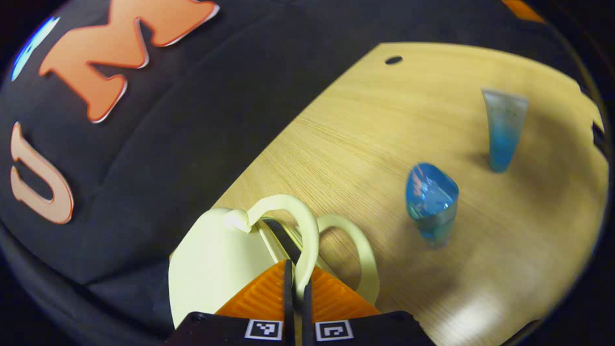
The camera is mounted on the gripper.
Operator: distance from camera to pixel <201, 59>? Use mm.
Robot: ~356 mm
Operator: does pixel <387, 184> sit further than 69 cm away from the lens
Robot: nope
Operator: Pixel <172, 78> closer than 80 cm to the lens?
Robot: yep
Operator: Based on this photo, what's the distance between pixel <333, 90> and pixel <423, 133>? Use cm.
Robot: ~33.4 cm
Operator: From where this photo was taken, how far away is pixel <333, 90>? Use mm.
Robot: ~571 mm
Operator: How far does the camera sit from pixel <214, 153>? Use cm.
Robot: ~50.3 cm
